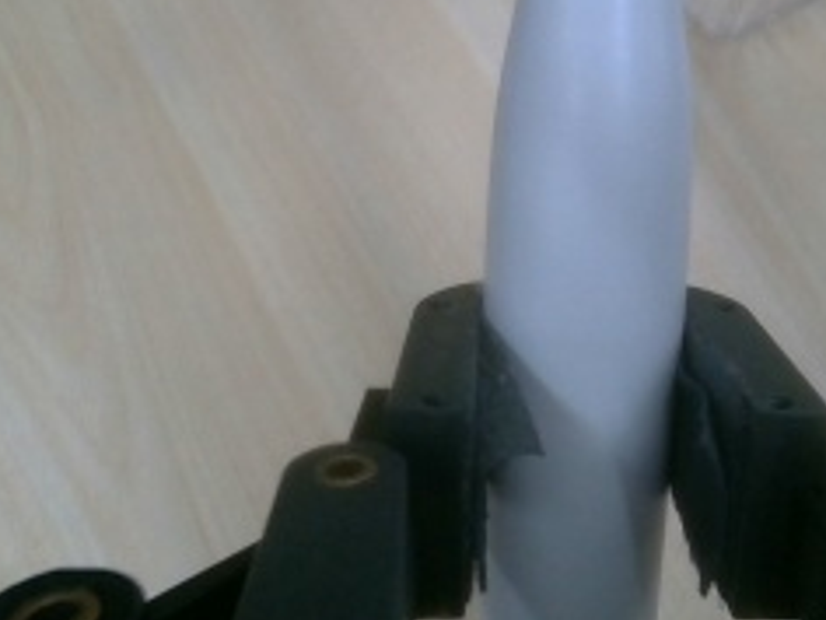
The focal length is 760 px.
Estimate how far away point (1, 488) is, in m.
0.180
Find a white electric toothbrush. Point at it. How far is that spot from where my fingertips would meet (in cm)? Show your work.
Where the fingertips would meet: pixel (562, 338), depth ~ 11.2 cm
White electric toothbrush: pixel (589, 187), depth ~ 8.3 cm
Forward = object depth - fingertip depth = 8.3 - 11.2 = -2.9 cm
Right of the fingertips ~ 0.1 cm
Down from the fingertips ~ -1.8 cm
Total distance = sqrt(forward**2 + right**2 + down**2) = sqrt((-2.9)**2 + 0.1**2 + (-1.8)**2) = 3.4 cm
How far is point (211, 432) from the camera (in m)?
0.182
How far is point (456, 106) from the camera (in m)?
0.208
